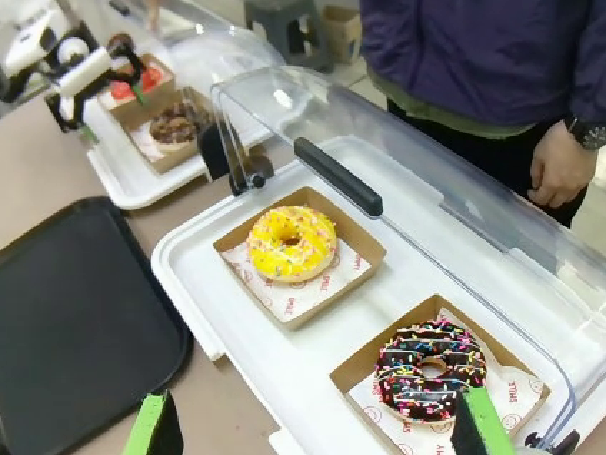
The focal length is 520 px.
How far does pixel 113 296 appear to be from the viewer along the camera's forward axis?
1.901ft

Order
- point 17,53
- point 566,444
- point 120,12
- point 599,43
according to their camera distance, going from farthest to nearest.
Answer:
1. point 120,12
2. point 17,53
3. point 599,43
4. point 566,444

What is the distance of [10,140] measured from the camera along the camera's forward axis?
0.90m

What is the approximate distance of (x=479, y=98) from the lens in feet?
1.90

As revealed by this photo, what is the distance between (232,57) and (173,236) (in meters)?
0.22

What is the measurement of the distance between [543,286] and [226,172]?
46.6 cm

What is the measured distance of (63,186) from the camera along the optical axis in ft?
2.46

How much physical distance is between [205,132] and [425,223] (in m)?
0.38

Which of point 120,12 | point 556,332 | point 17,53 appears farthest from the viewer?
point 120,12

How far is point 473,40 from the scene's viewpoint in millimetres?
524

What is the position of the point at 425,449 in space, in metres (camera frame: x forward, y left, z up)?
(0.392, -0.098, -0.184)

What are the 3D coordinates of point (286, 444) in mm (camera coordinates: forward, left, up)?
(403, 16, -178)

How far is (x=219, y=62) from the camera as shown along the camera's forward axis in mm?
565

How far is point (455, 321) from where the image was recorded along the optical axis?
446 millimetres

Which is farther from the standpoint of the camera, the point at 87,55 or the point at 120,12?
the point at 120,12

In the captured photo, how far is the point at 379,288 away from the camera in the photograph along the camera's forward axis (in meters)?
0.52

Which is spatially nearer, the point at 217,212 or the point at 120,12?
the point at 217,212

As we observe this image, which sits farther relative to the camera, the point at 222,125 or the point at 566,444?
the point at 222,125

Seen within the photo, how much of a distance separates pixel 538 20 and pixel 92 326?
0.59m

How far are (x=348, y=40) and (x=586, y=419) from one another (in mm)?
2188

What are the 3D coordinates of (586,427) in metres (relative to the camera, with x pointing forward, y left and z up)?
(0.357, -0.230, -0.164)

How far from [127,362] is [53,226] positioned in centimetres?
28.4

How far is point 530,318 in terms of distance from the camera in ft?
1.00
